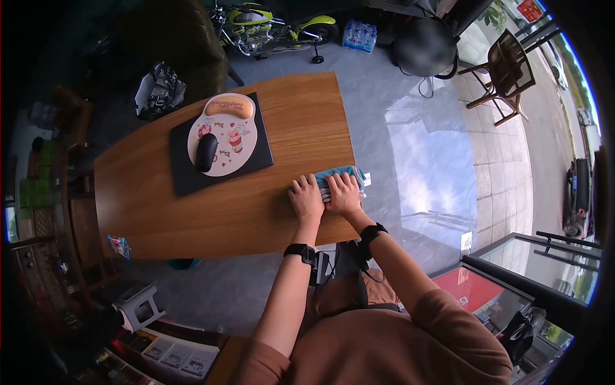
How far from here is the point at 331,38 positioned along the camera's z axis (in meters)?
1.136

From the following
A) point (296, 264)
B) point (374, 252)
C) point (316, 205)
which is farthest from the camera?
point (316, 205)

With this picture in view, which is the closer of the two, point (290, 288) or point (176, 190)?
point (290, 288)

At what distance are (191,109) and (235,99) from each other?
0.573ft

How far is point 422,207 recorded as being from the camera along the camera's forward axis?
4.023 ft

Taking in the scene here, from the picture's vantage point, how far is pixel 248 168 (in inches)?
19.71

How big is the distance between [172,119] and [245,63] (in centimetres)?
97.3

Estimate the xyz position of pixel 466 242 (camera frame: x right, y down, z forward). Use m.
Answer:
(1.365, 0.404, 1.233)

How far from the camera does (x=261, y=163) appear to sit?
0.502 metres

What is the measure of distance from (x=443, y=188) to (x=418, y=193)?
24.4 centimetres

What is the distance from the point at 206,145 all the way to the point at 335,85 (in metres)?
0.401

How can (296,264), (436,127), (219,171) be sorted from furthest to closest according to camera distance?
(436,127) → (219,171) → (296,264)

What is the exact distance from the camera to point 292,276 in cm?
29.6

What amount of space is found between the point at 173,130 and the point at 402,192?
4.284 feet

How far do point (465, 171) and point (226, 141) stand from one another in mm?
1686

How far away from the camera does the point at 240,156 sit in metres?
0.497

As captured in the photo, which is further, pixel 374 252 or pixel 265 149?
pixel 265 149

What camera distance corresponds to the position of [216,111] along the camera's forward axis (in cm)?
48.3

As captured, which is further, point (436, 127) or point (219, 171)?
point (436, 127)

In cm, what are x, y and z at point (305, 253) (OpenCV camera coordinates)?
(-0.3, 10.2, 34.0)

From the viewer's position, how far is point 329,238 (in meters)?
0.512

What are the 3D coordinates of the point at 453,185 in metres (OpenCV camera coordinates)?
(1.142, -0.077, 1.224)

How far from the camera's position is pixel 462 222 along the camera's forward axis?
49.43 inches
